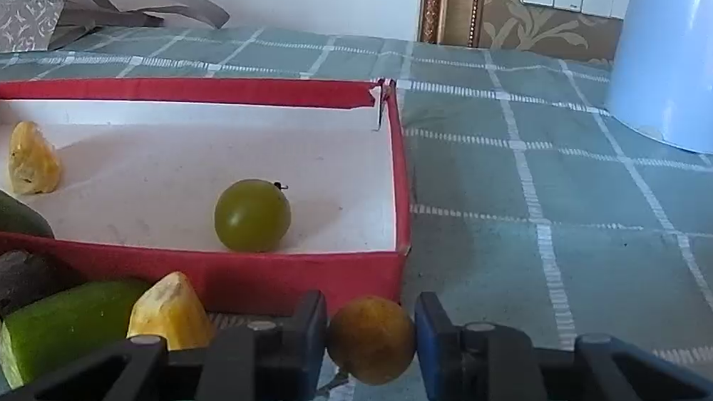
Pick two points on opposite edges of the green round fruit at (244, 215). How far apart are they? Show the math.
Actual span ≈ 3.5 cm
Opposite edges: (214, 215), (290, 215)
Apparent span = 290 − 214 = 76 px
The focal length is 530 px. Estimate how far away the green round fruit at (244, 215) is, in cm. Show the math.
Depth = focal length × actual span / apparent span = 530 × 3.5 / 76 = 24.4 cm
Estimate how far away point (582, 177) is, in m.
0.348
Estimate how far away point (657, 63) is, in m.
0.413
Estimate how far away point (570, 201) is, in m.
0.318
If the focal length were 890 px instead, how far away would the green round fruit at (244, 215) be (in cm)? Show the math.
Depth = focal length × actual span / apparent span = 890 × 3.5 / 76 = 41.0 cm
